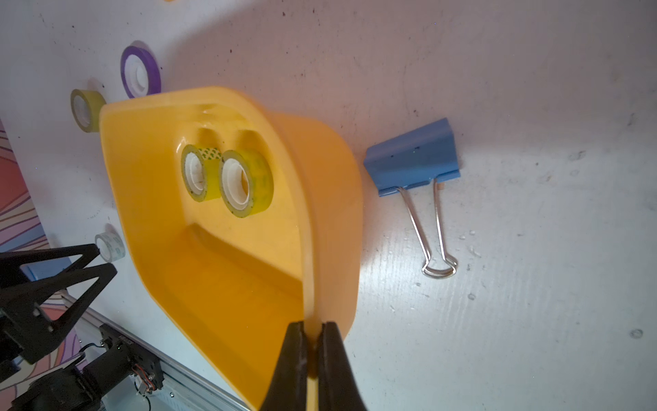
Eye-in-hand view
Q1. Looking at the tape at (247,182), how wide is it?
A: 93 millimetres B: 43 millimetres C: 202 millimetres D: 20 millimetres
A1. B

Q2. What distance is the tape at (247,182) from the camera at?
A: 363 millimetres B: 173 millimetres
A2. B

